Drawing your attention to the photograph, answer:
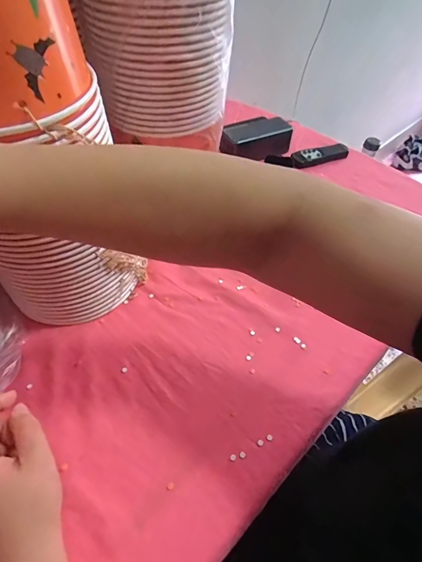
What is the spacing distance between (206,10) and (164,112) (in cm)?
11.0

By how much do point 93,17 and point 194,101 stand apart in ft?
0.435

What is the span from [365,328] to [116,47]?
14.69 inches

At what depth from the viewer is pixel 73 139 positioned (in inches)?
9.91

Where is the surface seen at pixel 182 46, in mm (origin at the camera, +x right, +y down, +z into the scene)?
(-31, -254, 362)

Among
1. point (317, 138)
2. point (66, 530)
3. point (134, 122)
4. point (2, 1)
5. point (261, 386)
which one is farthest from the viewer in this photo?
point (317, 138)

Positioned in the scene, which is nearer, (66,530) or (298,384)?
(66,530)

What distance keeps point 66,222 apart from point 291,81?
3.515 feet

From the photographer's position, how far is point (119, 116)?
0.415 metres

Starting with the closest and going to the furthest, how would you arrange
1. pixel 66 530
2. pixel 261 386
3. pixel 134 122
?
pixel 66 530 → pixel 261 386 → pixel 134 122

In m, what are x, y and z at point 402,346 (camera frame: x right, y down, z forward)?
(0.128, 0.044, 0.223)

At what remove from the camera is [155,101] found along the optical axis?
40.1 centimetres

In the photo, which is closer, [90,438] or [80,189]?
[80,189]

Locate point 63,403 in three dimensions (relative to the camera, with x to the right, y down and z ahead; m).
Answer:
(-0.151, 0.126, 0.342)

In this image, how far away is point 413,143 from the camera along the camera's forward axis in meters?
2.377

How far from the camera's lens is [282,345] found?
395 millimetres

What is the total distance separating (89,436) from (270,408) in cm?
18.2

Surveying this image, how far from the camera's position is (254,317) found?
414 millimetres

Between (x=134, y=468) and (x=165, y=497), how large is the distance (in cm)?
3.7

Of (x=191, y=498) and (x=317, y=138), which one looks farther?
(x=317, y=138)

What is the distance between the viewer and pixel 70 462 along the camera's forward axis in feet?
1.010

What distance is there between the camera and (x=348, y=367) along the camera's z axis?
377mm

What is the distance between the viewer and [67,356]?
377 millimetres
